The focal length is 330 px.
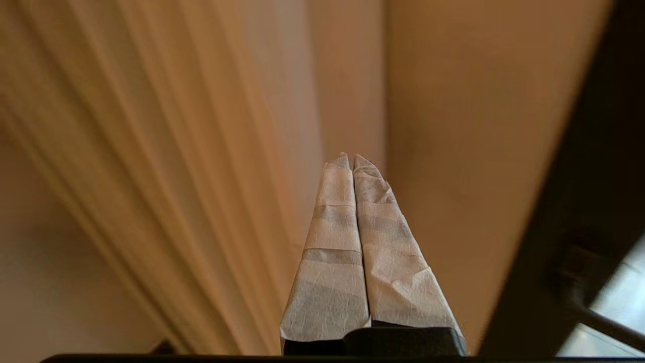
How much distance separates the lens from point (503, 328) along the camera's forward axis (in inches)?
22.07

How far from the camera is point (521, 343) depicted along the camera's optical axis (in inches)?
21.21

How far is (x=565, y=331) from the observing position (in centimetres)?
47.4

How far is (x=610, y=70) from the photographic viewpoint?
0.298 m

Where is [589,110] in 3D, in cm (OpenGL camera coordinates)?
(25.8, 8.3, -32.2)

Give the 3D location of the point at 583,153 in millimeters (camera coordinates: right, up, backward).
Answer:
(267, 43, -342)

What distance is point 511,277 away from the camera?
0.479 m

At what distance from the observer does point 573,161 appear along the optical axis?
35.1 centimetres

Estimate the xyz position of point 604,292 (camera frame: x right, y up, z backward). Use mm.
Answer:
(339, -119, -405)

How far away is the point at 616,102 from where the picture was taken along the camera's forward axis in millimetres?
306

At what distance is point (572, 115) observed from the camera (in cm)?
33.4

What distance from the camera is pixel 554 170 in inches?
14.50
